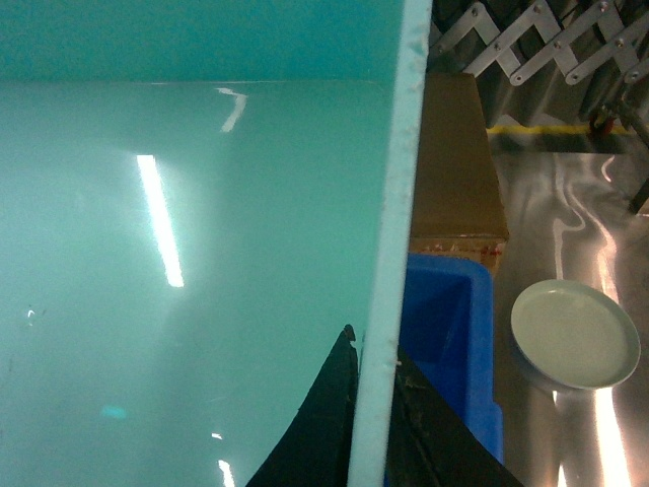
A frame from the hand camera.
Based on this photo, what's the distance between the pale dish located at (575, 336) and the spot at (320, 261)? 25.9 inches
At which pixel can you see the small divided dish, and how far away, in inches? not in the image
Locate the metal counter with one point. (568, 203)
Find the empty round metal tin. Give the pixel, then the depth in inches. empty round metal tin not found
